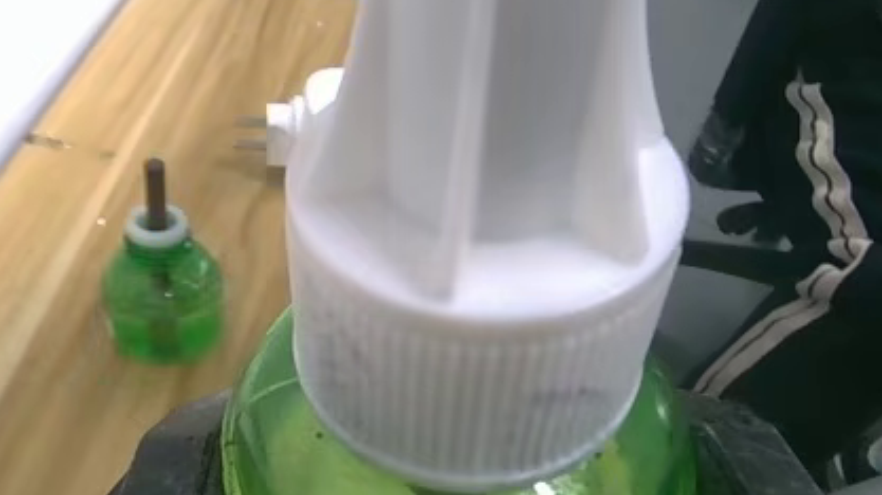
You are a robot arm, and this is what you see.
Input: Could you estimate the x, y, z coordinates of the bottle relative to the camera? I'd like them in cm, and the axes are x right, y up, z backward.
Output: -6.9, 2.2, -29.2
